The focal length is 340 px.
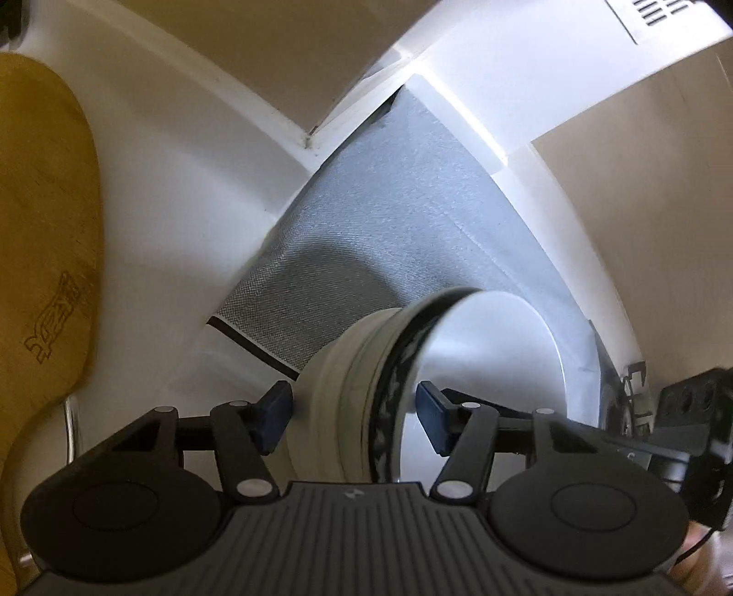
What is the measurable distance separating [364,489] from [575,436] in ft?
0.197

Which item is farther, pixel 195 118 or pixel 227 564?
pixel 195 118

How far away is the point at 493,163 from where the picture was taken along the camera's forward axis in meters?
0.352

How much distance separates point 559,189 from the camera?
18.76 inches

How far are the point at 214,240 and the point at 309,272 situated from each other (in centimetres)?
6.0

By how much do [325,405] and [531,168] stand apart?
20.39 inches

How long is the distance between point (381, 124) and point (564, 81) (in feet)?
0.679

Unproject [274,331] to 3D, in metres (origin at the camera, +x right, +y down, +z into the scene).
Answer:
(-0.046, 0.014, 0.176)

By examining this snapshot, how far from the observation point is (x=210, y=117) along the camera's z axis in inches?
6.16

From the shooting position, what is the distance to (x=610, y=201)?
17.66 inches

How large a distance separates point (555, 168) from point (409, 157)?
340 millimetres

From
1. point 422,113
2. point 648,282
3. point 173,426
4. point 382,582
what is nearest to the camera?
point 382,582

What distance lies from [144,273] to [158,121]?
3.94 inches

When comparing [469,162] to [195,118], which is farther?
[469,162]

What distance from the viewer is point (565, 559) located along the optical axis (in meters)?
0.035

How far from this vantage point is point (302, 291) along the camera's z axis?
0.193 metres

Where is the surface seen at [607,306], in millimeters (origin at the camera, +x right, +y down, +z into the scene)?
(556, 5, 613)

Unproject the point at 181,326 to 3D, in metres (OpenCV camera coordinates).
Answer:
(-0.087, 0.010, 0.149)

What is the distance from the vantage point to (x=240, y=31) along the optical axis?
12.0 cm

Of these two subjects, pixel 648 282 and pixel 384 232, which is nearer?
pixel 384 232

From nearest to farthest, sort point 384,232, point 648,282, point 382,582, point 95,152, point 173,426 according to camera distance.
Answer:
point 382,582 < point 173,426 < point 95,152 < point 384,232 < point 648,282

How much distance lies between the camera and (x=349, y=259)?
22.1 cm

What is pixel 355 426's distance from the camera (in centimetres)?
11.0
